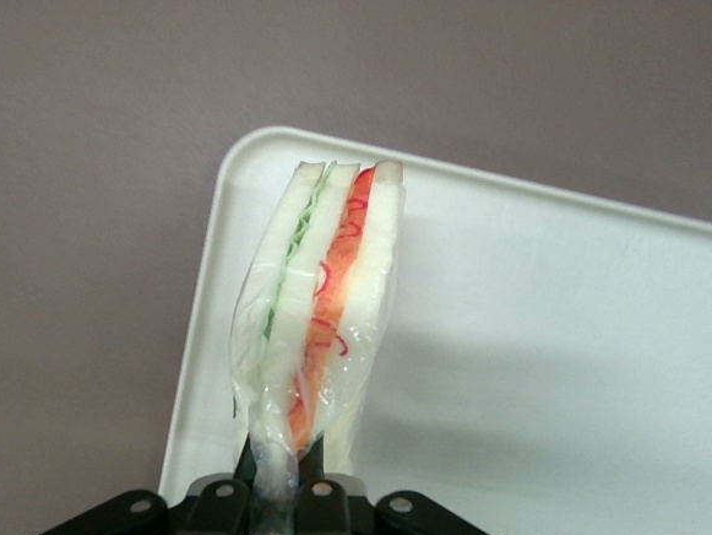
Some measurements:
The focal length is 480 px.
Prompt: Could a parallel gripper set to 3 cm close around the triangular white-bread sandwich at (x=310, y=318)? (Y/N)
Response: N

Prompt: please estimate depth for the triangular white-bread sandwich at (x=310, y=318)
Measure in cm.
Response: 15.7 cm

